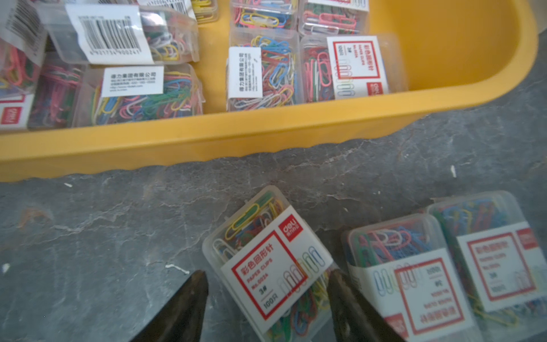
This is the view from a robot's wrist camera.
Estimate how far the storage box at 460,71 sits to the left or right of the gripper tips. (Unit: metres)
Maybe 0.104 m to the right.
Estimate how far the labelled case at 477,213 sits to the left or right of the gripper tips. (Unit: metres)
Maybe 0.122 m to the right.
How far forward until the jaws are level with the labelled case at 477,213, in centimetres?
Around 2.8 cm forward.
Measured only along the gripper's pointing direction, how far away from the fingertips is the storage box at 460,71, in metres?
Looks like 0.054 m.
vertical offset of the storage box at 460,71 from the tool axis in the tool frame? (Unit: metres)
You'd move 0.086 m up.
